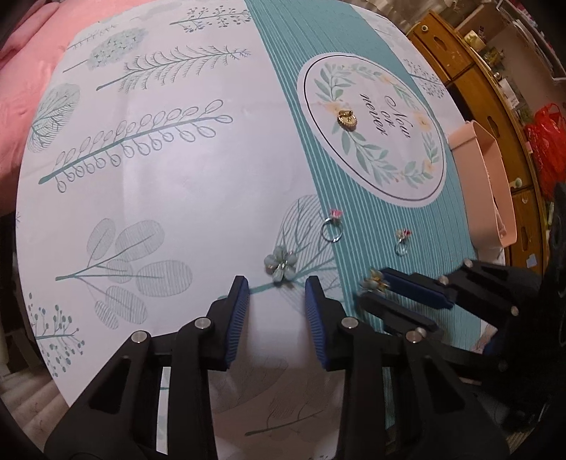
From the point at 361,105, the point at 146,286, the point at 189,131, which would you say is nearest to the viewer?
the point at 146,286

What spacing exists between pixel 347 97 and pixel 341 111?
3.1 cm

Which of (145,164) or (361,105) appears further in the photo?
(361,105)

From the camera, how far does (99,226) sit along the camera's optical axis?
11.6 centimetres

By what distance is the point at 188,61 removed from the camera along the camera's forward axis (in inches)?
6.06

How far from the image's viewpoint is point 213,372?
11.7cm

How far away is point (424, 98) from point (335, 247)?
277mm

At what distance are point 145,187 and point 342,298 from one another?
0.524 feet

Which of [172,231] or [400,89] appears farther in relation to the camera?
[400,89]

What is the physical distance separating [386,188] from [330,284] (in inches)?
3.82

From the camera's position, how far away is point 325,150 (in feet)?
0.539

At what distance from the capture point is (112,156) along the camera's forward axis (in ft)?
0.413

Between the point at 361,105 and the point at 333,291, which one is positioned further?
the point at 361,105

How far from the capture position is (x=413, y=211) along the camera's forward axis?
0.176 metres

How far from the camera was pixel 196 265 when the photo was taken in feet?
0.423

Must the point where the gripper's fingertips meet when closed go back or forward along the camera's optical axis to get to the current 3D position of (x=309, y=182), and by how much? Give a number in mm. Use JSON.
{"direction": "forward", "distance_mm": 26}

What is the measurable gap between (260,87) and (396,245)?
17.8 cm

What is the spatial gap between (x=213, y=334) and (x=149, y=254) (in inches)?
3.17

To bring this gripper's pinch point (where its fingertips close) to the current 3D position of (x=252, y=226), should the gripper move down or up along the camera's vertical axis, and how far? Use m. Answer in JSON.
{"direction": "up", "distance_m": 0.032}

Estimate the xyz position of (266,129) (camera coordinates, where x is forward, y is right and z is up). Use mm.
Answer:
(156, -9, 71)

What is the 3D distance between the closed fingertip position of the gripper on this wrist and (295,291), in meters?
0.019

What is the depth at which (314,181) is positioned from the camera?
0.515 feet

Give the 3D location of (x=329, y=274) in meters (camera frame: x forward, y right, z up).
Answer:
(0.147, 0.036, -0.036)

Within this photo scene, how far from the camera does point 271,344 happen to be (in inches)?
5.10

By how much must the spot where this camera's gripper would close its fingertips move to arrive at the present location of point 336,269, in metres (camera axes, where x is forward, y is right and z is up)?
(0.018, 0.042, 0.002)

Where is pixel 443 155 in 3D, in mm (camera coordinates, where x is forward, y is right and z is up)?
(209, 212, 86)

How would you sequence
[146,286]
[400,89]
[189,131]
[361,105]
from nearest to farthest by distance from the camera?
[146,286], [189,131], [361,105], [400,89]
